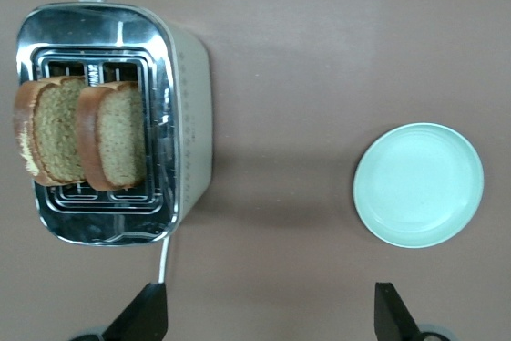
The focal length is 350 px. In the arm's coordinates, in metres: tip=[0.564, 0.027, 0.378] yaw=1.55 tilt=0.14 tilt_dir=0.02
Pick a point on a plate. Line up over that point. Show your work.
Plate: pixel (420, 175)
Spot straight below the gripper: (286, 140)
Offset right in the image ≈ 0.208 m
Offset up in the image ≈ -0.058 m
Image right, in the arm's axes = (cos(yaw), sin(yaw)) = (cos(1.55), sin(1.55)) = (0.021, 1.000)
Image up, in the arm's axes = (-sin(yaw), cos(yaw)) = (-1.000, 0.021)
Move = offset right · image right + offset up · image up = 0.208 · (0.021, 1.000) + (-0.058) · (-1.000, 0.021) = (0.062, 0.207) m
Target = tip + move = (0.564, 0.027) + (0.062, 0.207) = (0.626, 0.234) m
Length of the move = √(0.062² + 0.207²) = 0.216 m
Lined up before the move (within 0.02 m)? 0.216 ≥ 0.02, so no
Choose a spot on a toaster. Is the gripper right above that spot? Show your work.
Toaster: pixel (96, 38)
Spot straight below the gripper: (286, 140)
Offset right in the image ≈ -0.175 m
Offset up in the image ≈ 0.135 m
Image right, in the arm's axes = (cos(yaw), sin(yaw)) = (cos(1.55), sin(1.55)) = (0.021, 1.000)
Image up, in the arm's axes = (-sin(yaw), cos(yaw)) = (-1.000, 0.021)
Move = offset right · image right + offset up · image up = -0.175 · (0.021, 1.000) + 0.135 · (-1.000, 0.021) = (-0.139, -0.172) m
Target = tip + move = (0.564, 0.027) + (-0.139, -0.172) = (0.425, -0.145) m
Length of the move = √((-0.139)² + (-0.172)²) = 0.221 m
Lined up (within 0.02 m)? 0.221 ≥ 0.02, so no
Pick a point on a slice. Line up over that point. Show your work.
Slice: pixel (45, 102)
Spot straight below the gripper: (286, 140)
Offset right in the image ≈ -0.214 m
Offset up in the image ≈ 0.078 m
Image right, in the arm's axes = (cos(yaw), sin(yaw)) = (cos(1.55), sin(1.55)) = (0.021, 1.000)
Image up, in the arm's axes = (-sin(yaw), cos(yaw)) = (-1.000, 0.021)
Move = offset right · image right + offset up · image up = -0.214 · (0.021, 1.000) + 0.078 · (-1.000, 0.021) = (-0.082, -0.212) m
Target = tip + move = (0.564, 0.027) + (-0.082, -0.212) = (0.482, -0.185) m
Length of the move = √((-0.082)² + (-0.212)²) = 0.227 m
Lined up before the move (within 0.02 m)? 0.227 ≥ 0.02, so no
